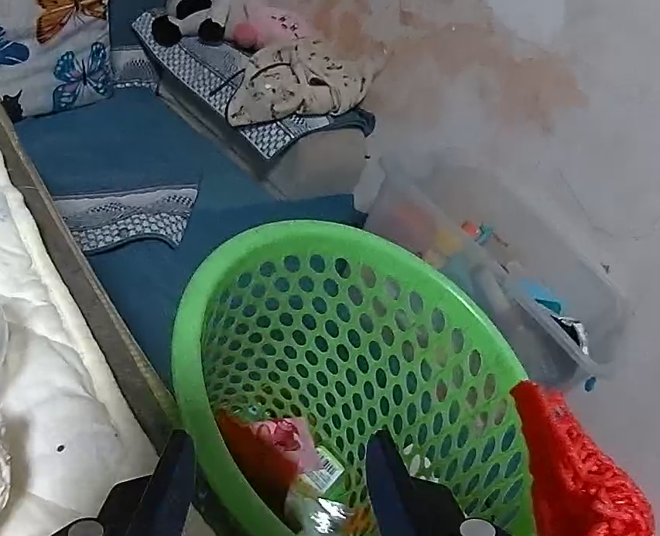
- Tell me which of point 11,211 and point 167,96 sits nearer to the lens. Reply in plain English.
- That would be point 11,211.
- Is the camera more than 50 centimeters away from the green perforated basket at 342,261?
- No.
- camera to point 383,469 distance pls
Report lengths in cm. Reply in plain English.
- About 10 centimeters.
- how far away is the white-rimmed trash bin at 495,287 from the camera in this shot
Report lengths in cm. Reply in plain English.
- I can't find the white-rimmed trash bin in this picture.
